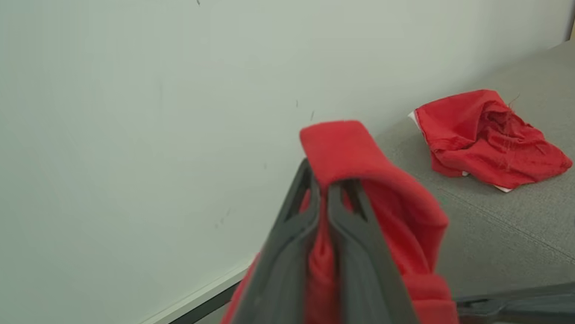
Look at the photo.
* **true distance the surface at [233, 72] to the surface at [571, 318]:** 53.6 cm
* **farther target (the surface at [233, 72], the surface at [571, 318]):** the surface at [233, 72]
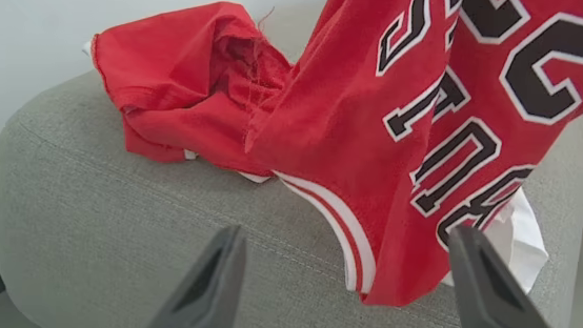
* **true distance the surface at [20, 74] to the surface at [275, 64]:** 35.9 cm
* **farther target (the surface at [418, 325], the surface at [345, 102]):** the surface at [418, 325]
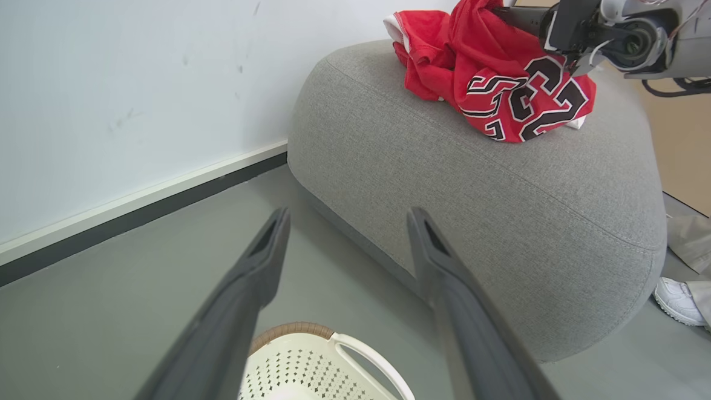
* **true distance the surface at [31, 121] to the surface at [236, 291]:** 42.3 cm
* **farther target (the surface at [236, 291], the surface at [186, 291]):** the surface at [186, 291]
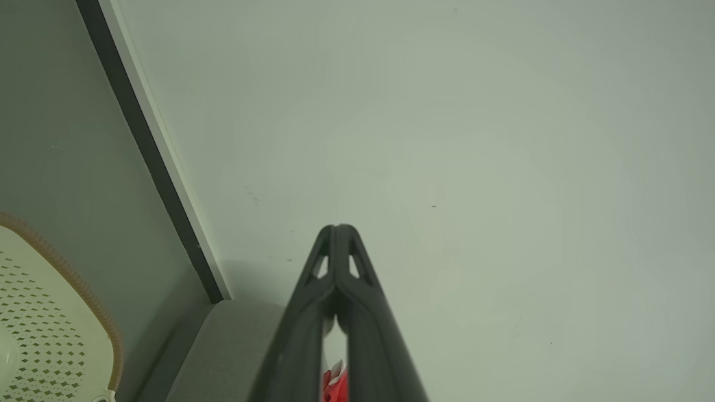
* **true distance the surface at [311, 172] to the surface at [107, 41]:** 39.7 cm
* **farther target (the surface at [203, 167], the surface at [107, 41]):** the surface at [203, 167]
